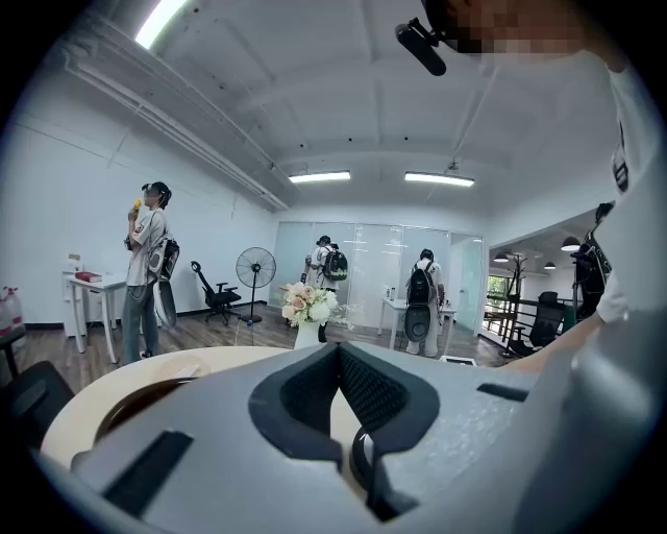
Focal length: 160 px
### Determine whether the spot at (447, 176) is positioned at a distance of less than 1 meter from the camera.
No.

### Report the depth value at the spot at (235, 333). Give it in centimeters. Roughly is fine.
About 209 centimeters.

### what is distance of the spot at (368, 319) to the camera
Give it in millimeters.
About 3502 millimeters.

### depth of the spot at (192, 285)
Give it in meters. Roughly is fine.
About 2.27 meters.

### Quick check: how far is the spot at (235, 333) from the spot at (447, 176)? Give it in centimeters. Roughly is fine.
About 426 centimeters.

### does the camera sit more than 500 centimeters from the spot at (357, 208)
No.

